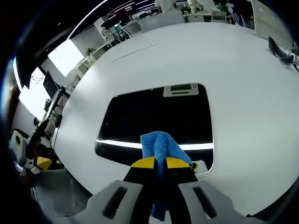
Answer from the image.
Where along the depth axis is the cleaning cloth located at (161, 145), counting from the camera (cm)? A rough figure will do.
Close to 11 cm.
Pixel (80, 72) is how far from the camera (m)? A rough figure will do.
That's 2.86 m.
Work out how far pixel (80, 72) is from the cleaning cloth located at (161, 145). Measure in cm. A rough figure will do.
It comes to 438 cm.
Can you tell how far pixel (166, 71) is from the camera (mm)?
Around 234 mm.
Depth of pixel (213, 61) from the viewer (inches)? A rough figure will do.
It's about 8 in away.
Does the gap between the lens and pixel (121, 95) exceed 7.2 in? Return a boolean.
True
